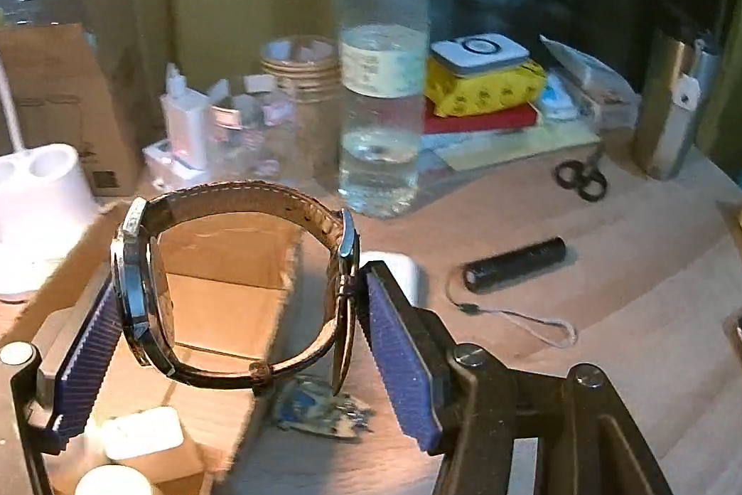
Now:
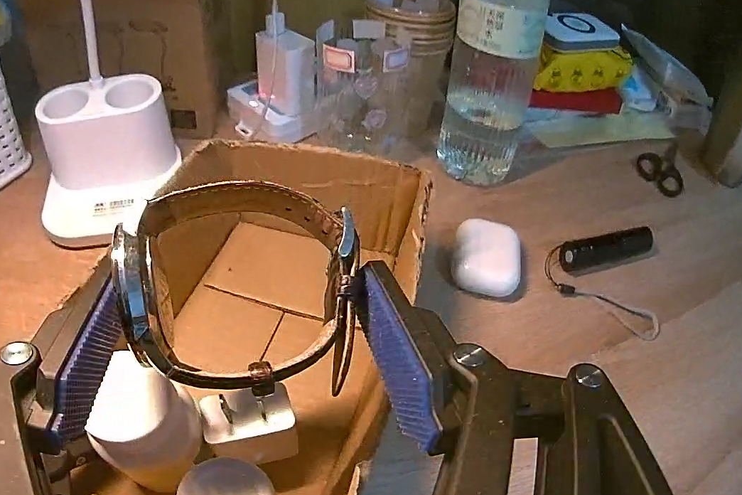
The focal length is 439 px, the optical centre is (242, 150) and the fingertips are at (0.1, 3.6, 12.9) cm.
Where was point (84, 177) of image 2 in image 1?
[20, 238]
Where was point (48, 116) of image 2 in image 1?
out of view
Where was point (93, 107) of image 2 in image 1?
[19, 177]
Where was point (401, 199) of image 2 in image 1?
[282, 243]
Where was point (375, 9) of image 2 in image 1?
[266, 63]
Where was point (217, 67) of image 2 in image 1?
[132, 130]
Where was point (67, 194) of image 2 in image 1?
[6, 254]
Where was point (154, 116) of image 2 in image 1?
[75, 181]
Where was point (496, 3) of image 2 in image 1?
[369, 48]
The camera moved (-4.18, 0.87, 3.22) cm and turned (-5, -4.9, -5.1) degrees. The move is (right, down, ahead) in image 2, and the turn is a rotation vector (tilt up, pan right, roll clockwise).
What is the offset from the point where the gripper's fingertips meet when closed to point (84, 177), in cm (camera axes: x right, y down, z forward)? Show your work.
Same point in image 1: (20, 238)
Lens distortion: too large to triangulate
Estimated depth ≈ 29.3 cm
Right of the camera ≈ -11.1 cm
Down from the camera ≈ 1.9 cm
Offset = (right, down, depth) - fingertips = (-11.1, 1.9, 29.3) - (0.1, 3.6, 12.9) = (-11.2, -1.7, 16.4) cm
If I closed now, would that point be between the fingertips? no
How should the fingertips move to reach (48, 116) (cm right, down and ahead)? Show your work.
Same point in image 1: out of view, so can't triangulate
Estimated depth ≈ 28.3 cm
Right of the camera ≈ -13.4 cm
Down from the camera ≈ -2.4 cm
Offset = (right, down, depth) - fingertips = (-13.4, -2.4, 28.3) - (0.1, 3.6, 12.9) = (-13.5, -6.0, 15.4) cm
If I closed now, would that point be between the fingertips? no
